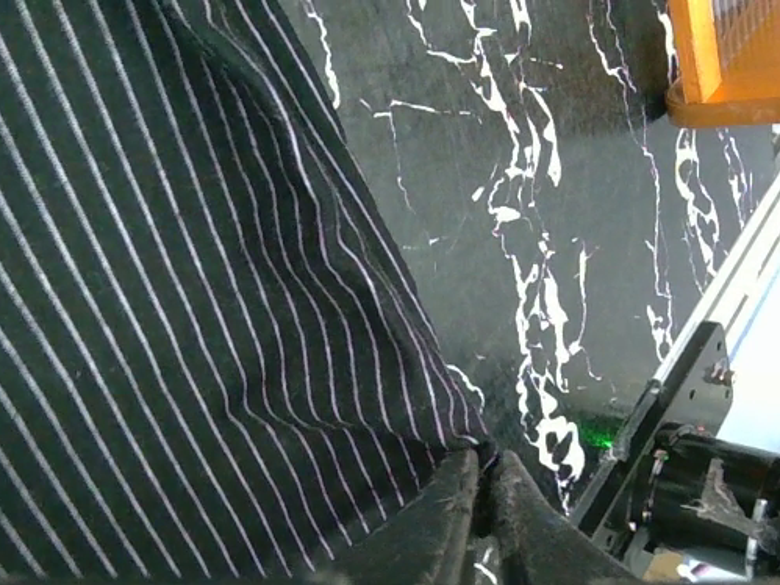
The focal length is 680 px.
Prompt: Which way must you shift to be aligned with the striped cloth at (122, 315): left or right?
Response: Left

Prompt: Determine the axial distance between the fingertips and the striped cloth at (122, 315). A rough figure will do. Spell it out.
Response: Eighteen millimetres

